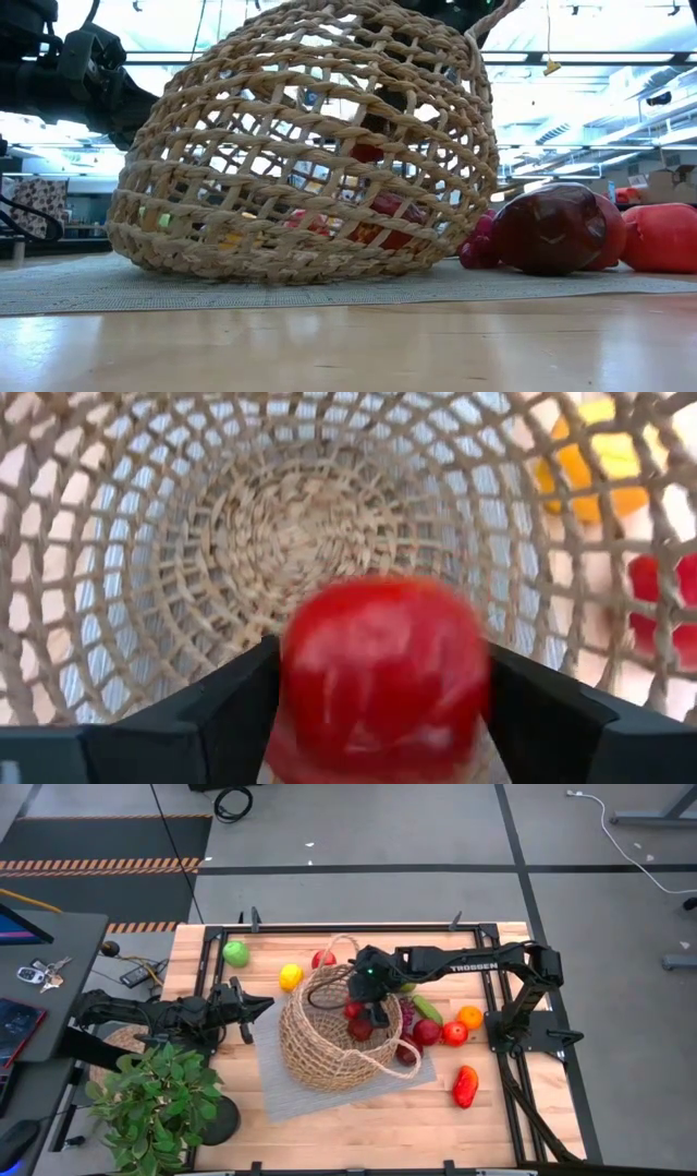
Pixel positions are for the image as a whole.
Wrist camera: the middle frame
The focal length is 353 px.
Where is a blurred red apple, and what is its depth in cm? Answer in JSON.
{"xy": [380, 676], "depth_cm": 8.2}
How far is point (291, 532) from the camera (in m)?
0.271
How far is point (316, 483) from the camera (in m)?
0.283
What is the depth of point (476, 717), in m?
0.086
